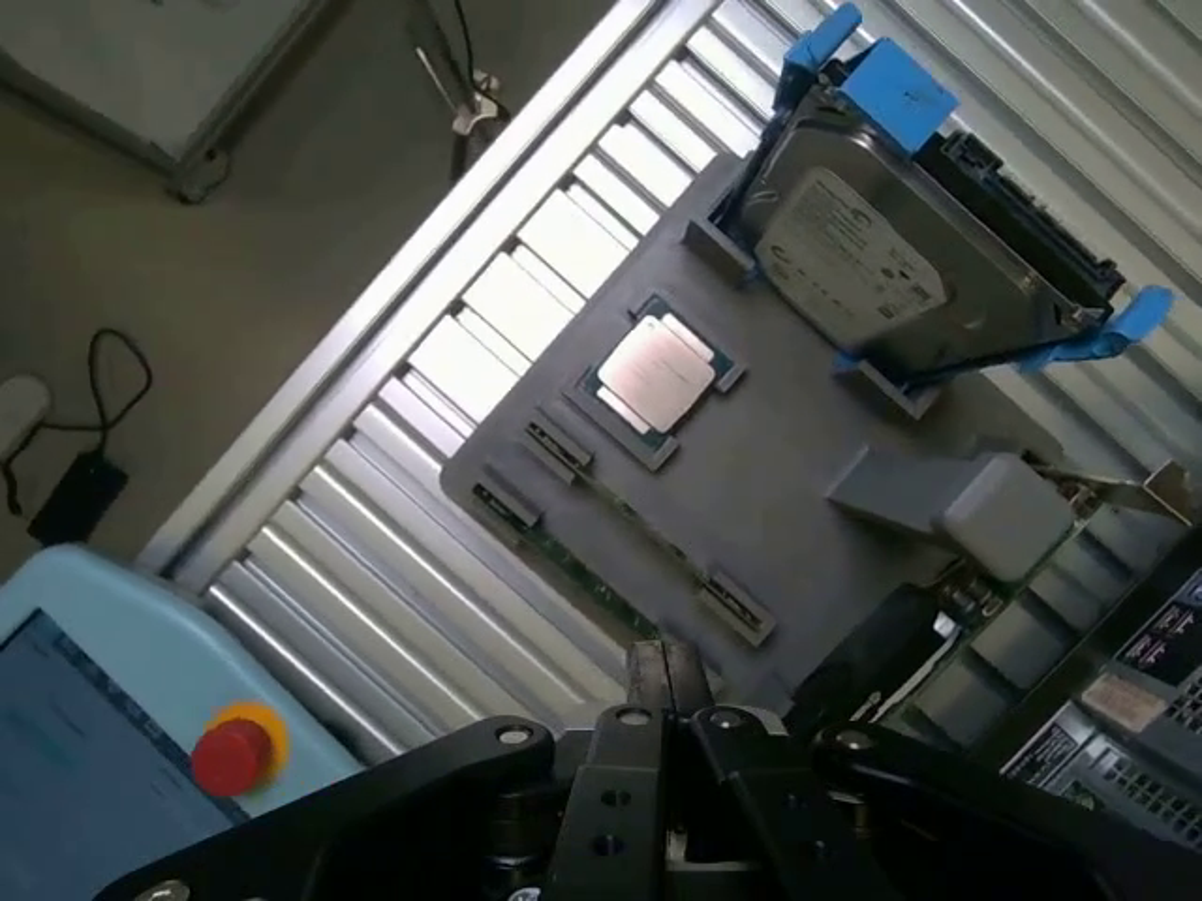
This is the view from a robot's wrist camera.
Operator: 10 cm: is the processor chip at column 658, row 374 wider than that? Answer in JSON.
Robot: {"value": false}
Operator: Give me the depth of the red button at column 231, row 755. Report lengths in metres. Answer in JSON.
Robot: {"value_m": 0.303}
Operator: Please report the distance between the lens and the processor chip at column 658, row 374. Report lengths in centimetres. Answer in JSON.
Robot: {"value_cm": 33.1}
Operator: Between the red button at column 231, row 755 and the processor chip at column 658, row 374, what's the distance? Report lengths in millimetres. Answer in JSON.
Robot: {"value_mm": 241}
